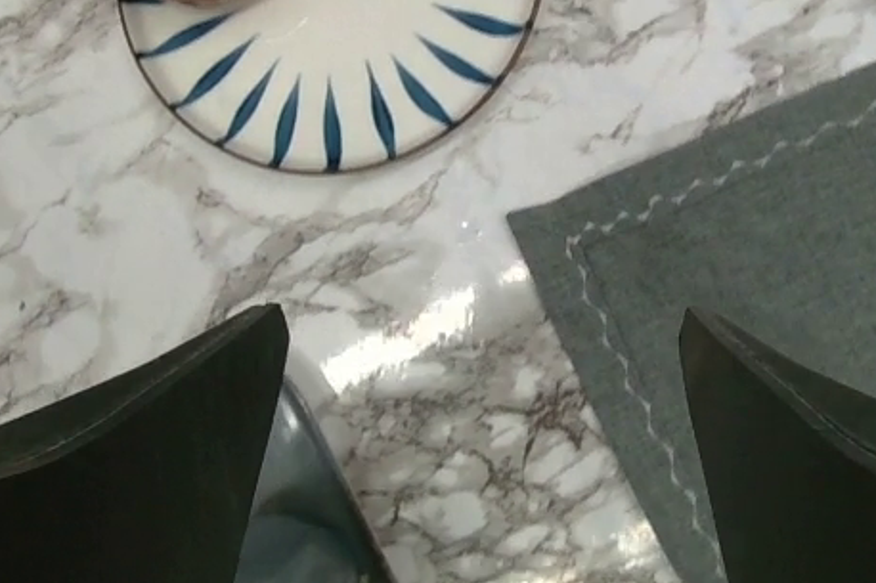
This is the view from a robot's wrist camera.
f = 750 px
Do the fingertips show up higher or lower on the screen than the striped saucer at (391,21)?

In the shot, the fingertips appear lower than the striped saucer at (391,21).

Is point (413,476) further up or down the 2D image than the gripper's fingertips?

In the 2D image, point (413,476) appears further down.

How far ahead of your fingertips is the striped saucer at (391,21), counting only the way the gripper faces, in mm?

Roughly 220 millimeters.

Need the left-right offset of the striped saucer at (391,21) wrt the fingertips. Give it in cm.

Estimate: 4.9 centimeters left.

